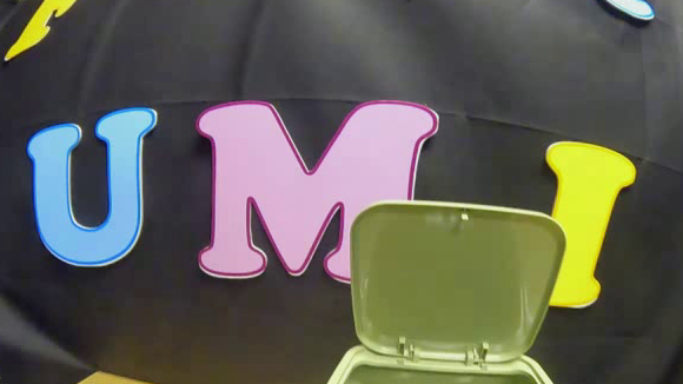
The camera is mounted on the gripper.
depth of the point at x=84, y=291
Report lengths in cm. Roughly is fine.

62

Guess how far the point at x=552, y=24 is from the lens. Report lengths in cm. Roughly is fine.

48

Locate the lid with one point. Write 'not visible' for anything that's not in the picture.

x=455, y=279

